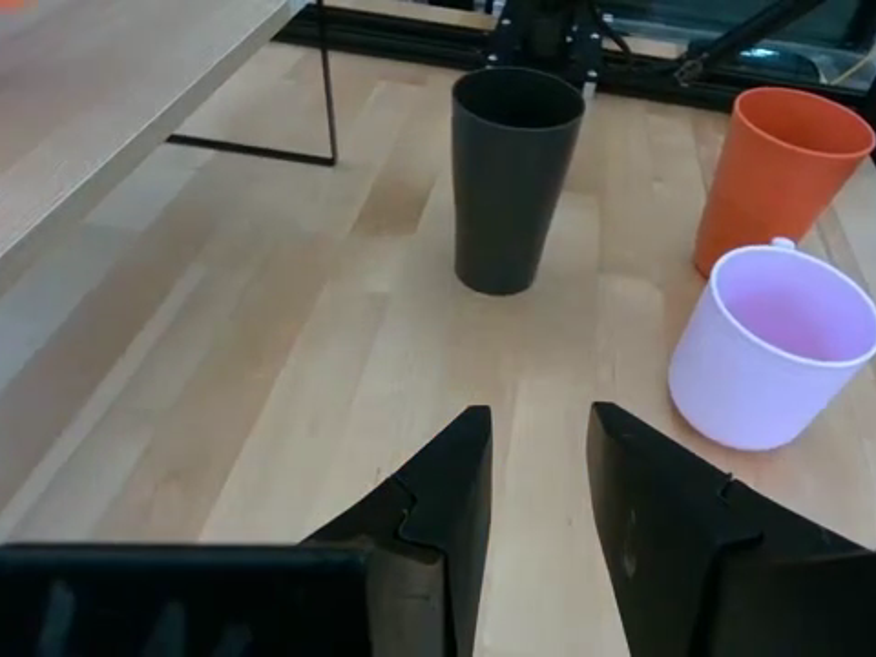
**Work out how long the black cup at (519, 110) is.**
Probably 5.6 in.

